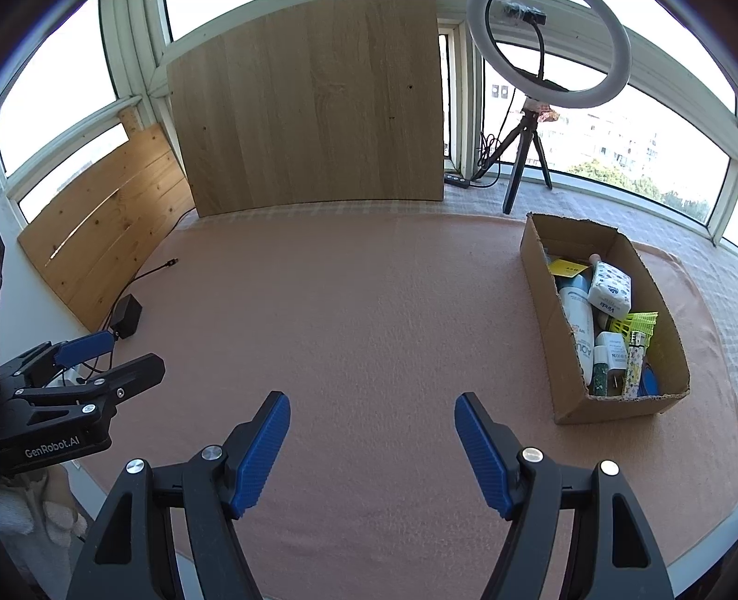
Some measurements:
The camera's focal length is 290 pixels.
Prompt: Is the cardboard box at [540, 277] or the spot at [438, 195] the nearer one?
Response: The closer one is the cardboard box at [540, 277].

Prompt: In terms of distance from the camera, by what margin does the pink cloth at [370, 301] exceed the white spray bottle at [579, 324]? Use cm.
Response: It's 10.3 cm farther away.

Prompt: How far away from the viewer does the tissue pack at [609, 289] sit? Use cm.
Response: The camera is 23.4 cm from the tissue pack at [609, 289].

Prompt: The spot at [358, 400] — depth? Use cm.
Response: Roughly 25.9 cm from the viewpoint.

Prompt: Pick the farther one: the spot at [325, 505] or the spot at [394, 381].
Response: The spot at [394, 381] is further.

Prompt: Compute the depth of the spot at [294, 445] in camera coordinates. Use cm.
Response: The depth is 23.4 cm.

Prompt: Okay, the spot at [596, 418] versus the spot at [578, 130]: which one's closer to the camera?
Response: The spot at [596, 418] is closest.

